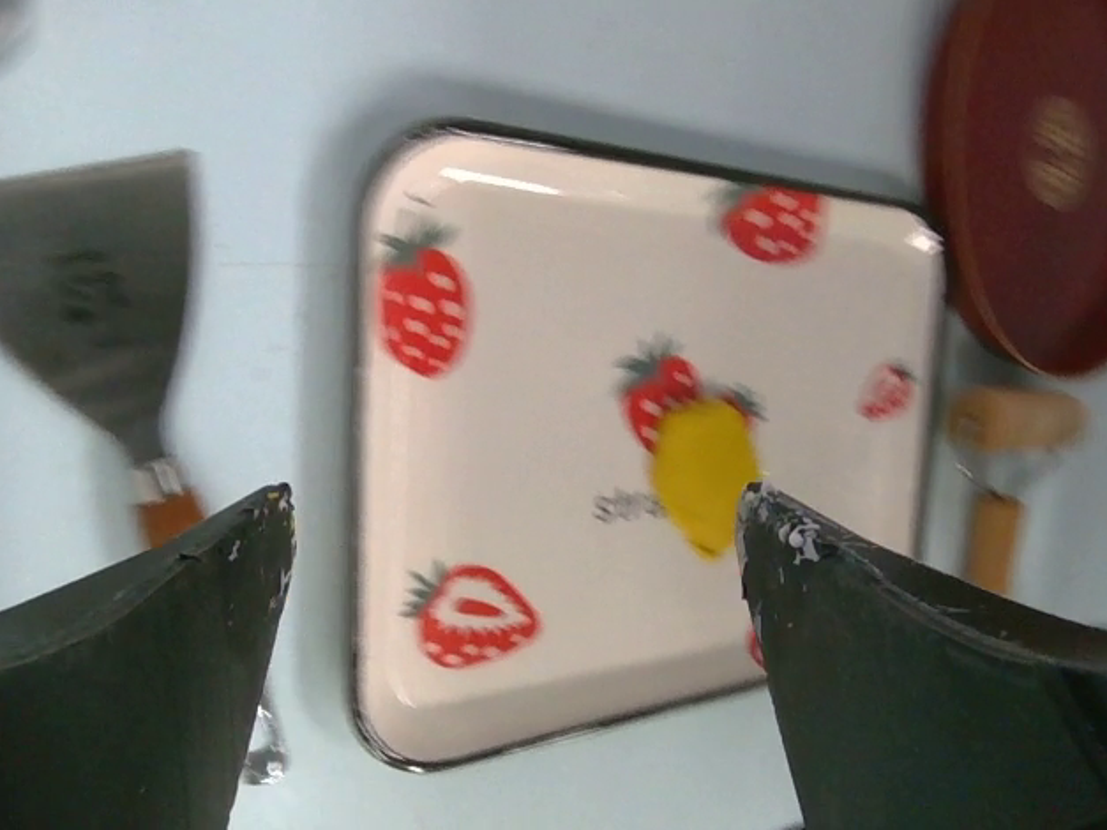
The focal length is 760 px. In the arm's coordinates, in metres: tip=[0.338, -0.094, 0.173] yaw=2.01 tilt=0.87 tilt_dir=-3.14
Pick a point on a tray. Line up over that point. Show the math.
Tray: at (601, 290)
Where the gripper would land: (329, 419)
Offset right in the image ≈ 0.126 m
Offset up in the image ≈ 0.051 m
Image right, in the arm's axes = (cos(yaw), sin(yaw)) = (cos(2.01), sin(2.01)) = (-0.425, 0.905)
Image up, in the arm's axes = (-sin(yaw), cos(yaw)) = (-0.905, -0.425)
Move = offset right × image right + offset up × image up = 0.126 × (-0.425, 0.905) + 0.051 × (-0.905, -0.425) = (-0.100, 0.092) m
Goal = tip + move = (0.338, -0.094) + (-0.100, 0.092) = (0.238, -0.002) m
Distance to move = √((-0.100)² + 0.092²) = 0.136 m
Lined up already (within 0.02 m)? 0.136 ≥ 0.02, so no
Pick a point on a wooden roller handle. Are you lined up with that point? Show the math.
Wooden roller handle: at (1001, 419)
Where the gripper would land: (329, 419)
Offset right in the image ≈ 0.396 m
Offset up in the image ≈ -0.021 m
Image right, in the arm's axes = (cos(yaw), sin(yaw)) = (cos(2.01), sin(2.01)) = (-0.425, 0.905)
Image up, in the arm's axes = (-sin(yaw), cos(yaw)) = (-0.905, -0.425)
Move = offset right × image right + offset up × image up = 0.396 × (-0.425, 0.905) + (-0.021) × (-0.905, -0.425) = (-0.149, 0.367) m
Goal = tip + move = (0.338, -0.094) + (-0.149, 0.367) = (0.189, 0.273) m
Distance to move = √((-0.149)² + 0.367²) = 0.396 m
Lined up (within 0.02 m)? 0.396 ≥ 0.02, so no
